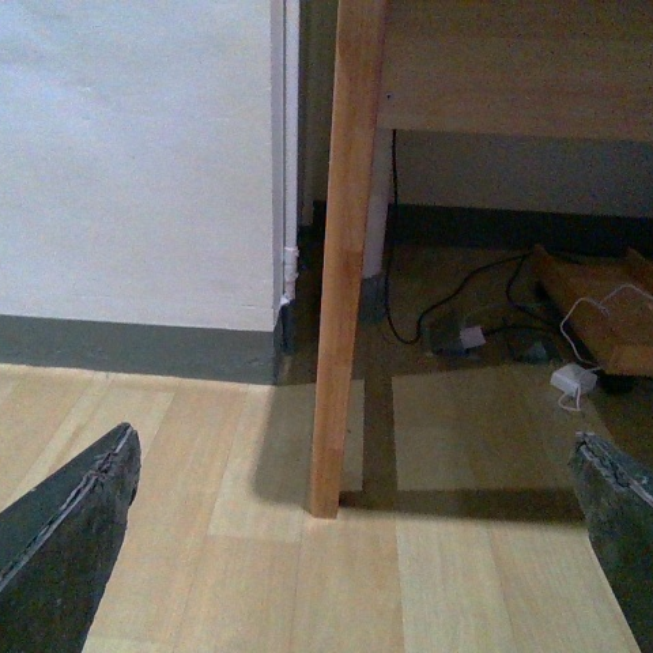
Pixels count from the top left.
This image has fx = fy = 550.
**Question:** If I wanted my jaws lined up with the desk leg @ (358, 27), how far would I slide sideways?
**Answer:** Right 0.033 m.

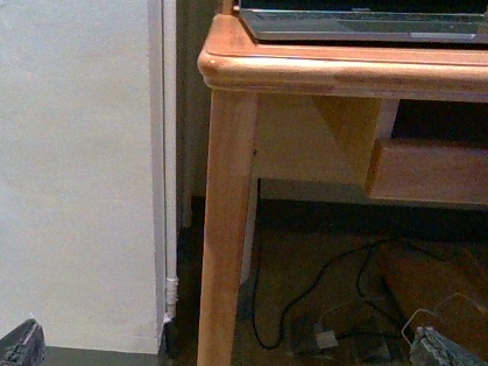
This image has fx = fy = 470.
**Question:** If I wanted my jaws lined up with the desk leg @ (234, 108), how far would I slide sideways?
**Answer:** Right 0.030 m.

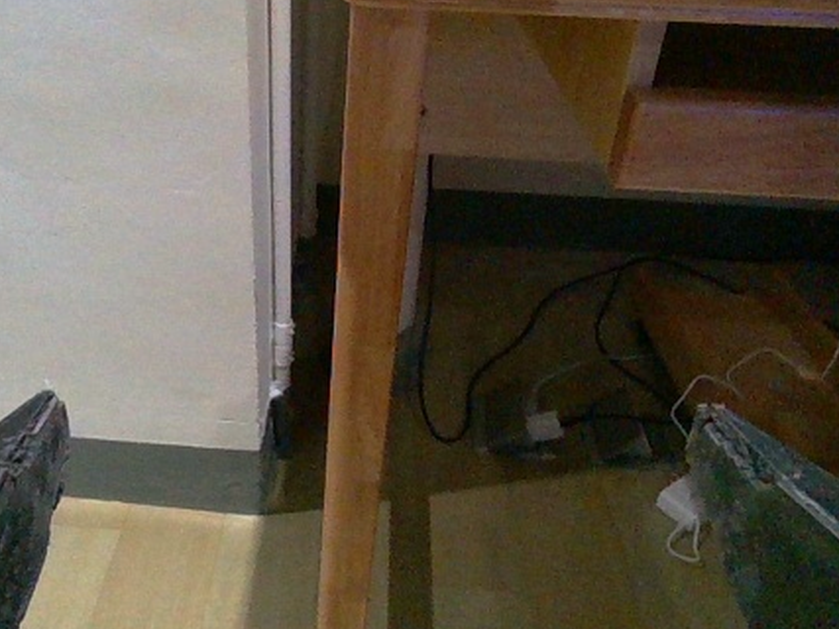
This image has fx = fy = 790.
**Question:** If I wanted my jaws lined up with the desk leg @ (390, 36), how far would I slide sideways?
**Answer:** Right 0.030 m.

